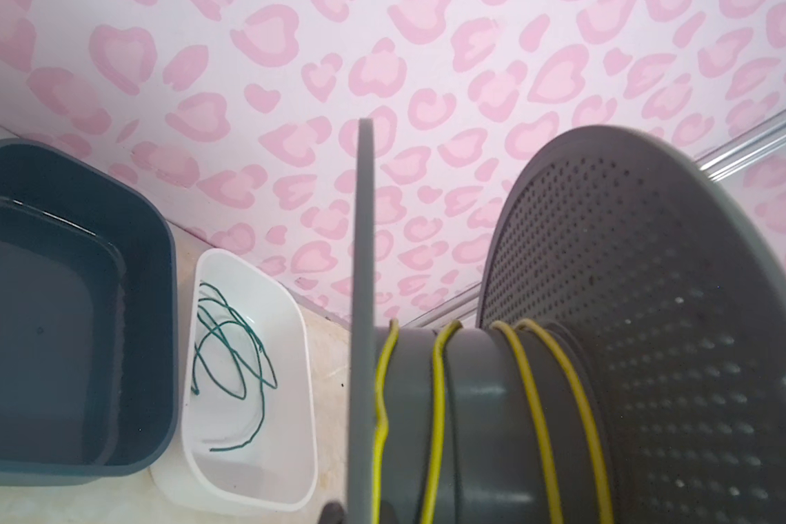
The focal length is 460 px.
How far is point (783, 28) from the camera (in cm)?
56.3
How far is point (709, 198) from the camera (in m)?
0.084
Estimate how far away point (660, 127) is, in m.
0.642
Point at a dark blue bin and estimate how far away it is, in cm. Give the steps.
Position in the image: (42, 389)
Opposite edges: (17, 485), (107, 175)
Apparent size = sqrt((107 - 17)^2 + (485 - 175)^2) = 323 px
Physical size: about 24.8 cm
Distance = focal length * physical size / apparent size = 460 * 24.8 / 323 = 35.3 cm
